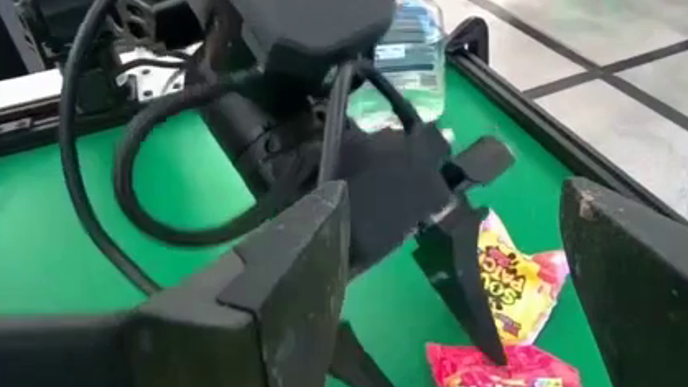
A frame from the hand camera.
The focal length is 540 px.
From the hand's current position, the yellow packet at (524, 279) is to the right.
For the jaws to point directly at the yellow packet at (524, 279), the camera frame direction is down.
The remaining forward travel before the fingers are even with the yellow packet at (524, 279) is 18.2 cm.
